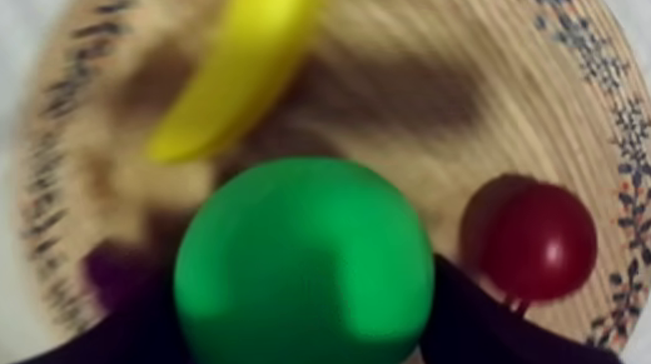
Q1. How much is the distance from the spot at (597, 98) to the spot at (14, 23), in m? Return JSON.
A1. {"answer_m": 0.301}

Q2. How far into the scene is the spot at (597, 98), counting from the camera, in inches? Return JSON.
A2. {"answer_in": 7.6}

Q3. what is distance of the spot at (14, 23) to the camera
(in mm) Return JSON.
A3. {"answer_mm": 216}

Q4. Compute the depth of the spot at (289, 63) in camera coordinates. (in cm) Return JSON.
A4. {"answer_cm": 18.0}

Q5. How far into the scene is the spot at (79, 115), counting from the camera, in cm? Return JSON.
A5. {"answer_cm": 21.0}

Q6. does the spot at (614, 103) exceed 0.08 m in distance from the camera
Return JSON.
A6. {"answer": true}

